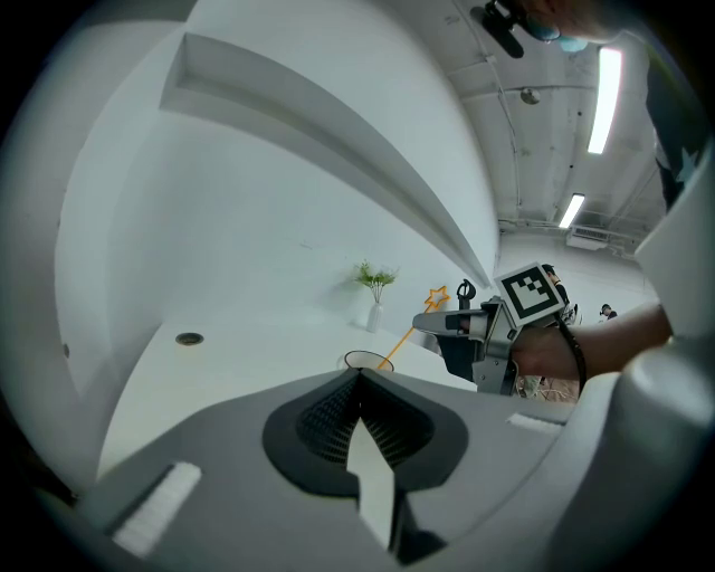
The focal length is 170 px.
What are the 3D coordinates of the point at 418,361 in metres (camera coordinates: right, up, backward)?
(0.192, -0.244, -0.494)

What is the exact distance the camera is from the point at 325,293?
633 mm

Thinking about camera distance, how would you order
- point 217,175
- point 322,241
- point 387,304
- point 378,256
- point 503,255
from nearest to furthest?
point 217,175
point 322,241
point 378,256
point 387,304
point 503,255

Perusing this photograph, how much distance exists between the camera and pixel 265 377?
0.272 m

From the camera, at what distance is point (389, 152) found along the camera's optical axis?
1.853 ft

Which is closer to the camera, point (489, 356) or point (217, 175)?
point (489, 356)

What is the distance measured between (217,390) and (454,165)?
5.178 feet

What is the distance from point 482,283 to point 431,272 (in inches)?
110.69

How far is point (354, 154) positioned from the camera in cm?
60.7

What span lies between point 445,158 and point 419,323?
1.158 m

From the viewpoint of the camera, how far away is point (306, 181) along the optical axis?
50.7 cm

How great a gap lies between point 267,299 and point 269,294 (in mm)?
19

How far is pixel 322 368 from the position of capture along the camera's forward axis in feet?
1.170

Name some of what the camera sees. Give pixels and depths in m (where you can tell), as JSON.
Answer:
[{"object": "cup", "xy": [368, 359], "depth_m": 0.269}, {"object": "star", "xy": [435, 298]}]

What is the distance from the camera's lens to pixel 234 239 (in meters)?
0.398

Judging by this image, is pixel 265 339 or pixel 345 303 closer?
pixel 265 339

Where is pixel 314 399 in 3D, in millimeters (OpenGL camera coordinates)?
(-21, -54, -69)

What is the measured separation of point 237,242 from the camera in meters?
0.406
